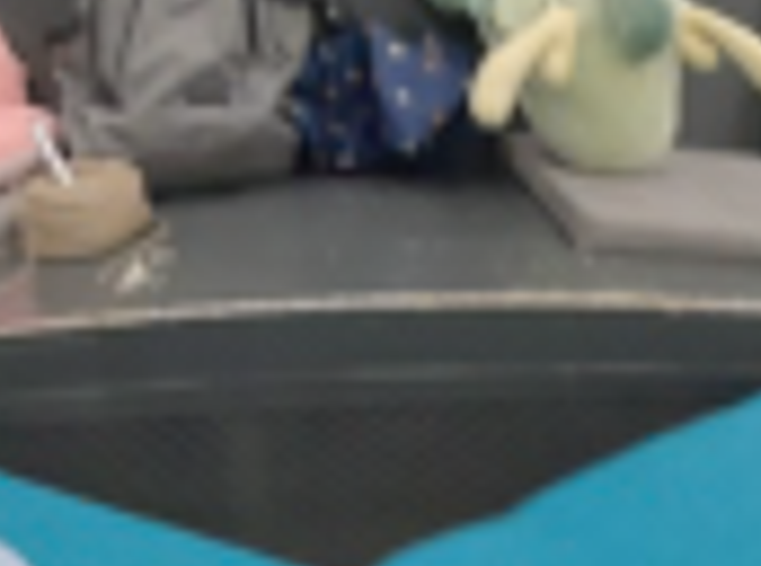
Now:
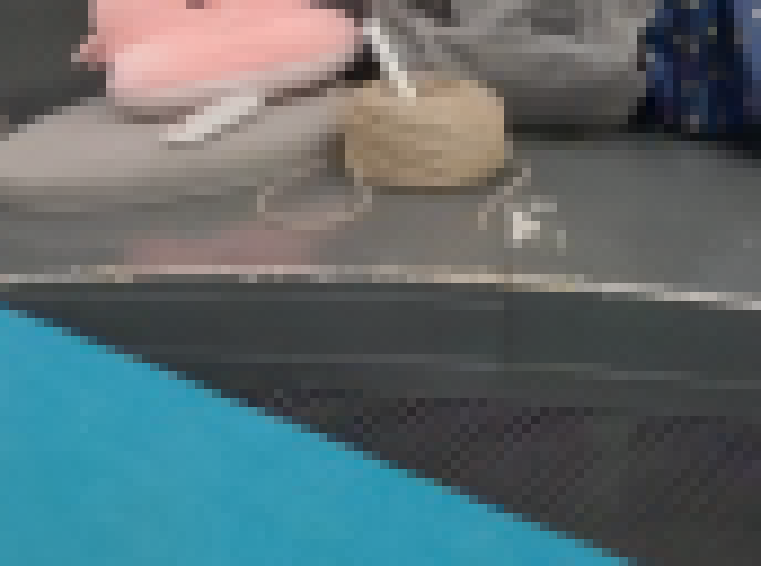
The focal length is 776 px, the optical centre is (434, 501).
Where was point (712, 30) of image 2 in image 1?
[352, 74]
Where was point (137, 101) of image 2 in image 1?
out of view
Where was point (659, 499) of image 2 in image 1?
[264, 486]
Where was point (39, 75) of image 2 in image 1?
out of view
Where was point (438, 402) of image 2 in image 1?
[66, 425]
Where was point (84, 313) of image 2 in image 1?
out of view
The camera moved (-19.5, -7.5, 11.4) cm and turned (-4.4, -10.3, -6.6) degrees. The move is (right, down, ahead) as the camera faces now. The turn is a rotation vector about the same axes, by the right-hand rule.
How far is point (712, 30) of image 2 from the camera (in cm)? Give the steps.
In image 1: (352, 74)
Lens distortion: too large to triangulate
Estimated depth ≈ 70.9 cm
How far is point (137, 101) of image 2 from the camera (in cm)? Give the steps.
In image 1: out of view, so can't triangulate
Estimated depth ≈ 69.0 cm
